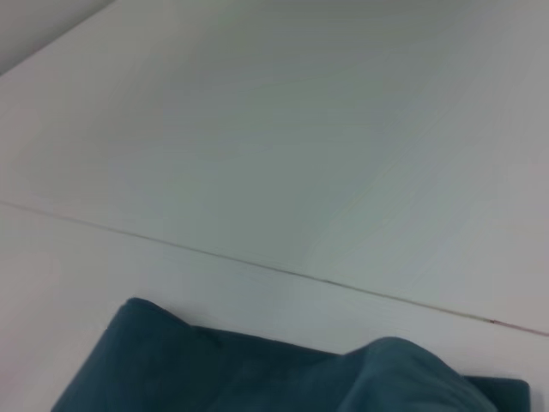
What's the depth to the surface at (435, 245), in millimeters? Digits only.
386
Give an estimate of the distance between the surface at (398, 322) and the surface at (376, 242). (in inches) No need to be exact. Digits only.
3
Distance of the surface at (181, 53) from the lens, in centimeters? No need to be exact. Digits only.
73
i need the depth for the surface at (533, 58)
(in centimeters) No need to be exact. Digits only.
58
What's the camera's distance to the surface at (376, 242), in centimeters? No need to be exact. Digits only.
40
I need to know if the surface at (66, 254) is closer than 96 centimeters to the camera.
yep
